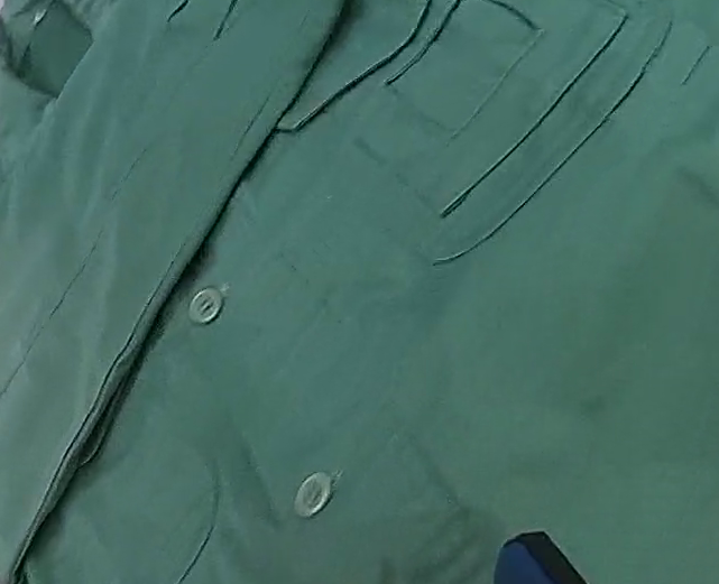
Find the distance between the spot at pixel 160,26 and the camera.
30.0 cm from the camera.

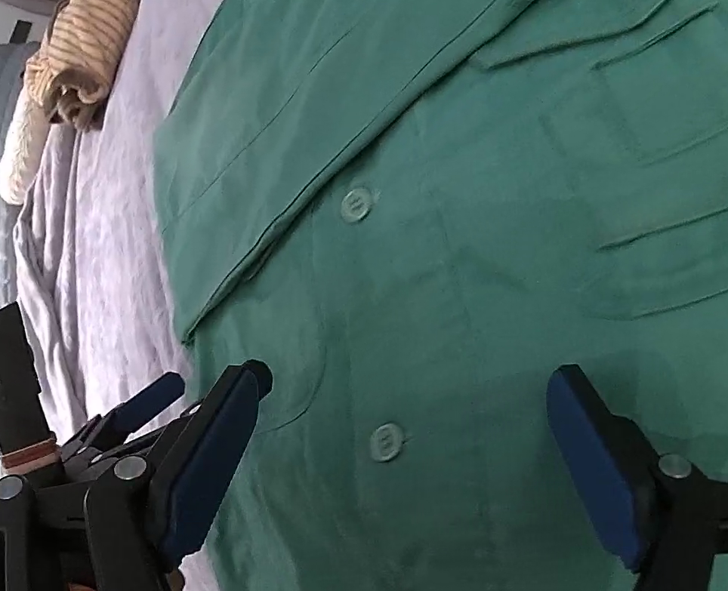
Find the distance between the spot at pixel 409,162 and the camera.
15.9 cm from the camera.

